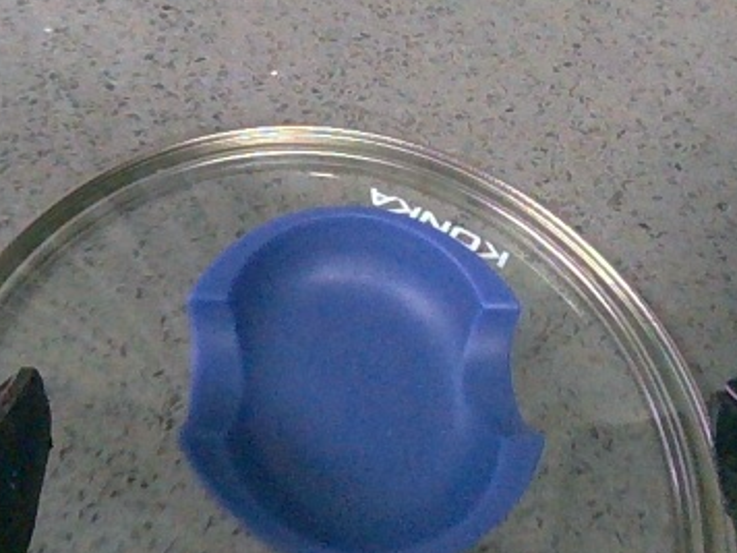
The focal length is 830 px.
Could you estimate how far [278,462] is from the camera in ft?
0.409

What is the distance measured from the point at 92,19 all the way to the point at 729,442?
0.662ft

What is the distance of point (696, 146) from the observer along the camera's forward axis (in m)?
0.241

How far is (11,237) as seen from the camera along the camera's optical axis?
0.622 ft

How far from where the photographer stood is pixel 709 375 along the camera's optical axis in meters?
0.201

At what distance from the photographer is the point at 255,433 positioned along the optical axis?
126 mm

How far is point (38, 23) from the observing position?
227 mm

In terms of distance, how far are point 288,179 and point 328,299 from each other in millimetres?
80

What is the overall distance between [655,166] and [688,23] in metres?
0.067

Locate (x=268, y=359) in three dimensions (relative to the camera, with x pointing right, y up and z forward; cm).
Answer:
(-1.6, -1.3, 13.3)

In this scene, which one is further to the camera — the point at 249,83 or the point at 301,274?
the point at 249,83

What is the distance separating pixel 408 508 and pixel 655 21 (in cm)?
20.7

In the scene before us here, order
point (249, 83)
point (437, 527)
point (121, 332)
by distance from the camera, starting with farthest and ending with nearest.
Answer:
point (249, 83), point (121, 332), point (437, 527)

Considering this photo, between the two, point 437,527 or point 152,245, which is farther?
point 152,245

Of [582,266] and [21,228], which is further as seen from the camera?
[582,266]

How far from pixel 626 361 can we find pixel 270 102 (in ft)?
0.370

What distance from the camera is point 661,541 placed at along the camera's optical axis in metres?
0.176

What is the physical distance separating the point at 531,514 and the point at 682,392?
47 millimetres

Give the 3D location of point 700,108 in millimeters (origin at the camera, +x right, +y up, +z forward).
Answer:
(98, 50, 250)

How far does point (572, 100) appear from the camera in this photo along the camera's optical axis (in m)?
0.243

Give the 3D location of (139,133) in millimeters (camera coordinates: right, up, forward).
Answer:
(-61, 38, 213)

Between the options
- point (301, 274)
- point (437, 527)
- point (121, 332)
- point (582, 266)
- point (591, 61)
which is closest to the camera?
point (437, 527)

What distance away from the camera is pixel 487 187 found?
0.217 m
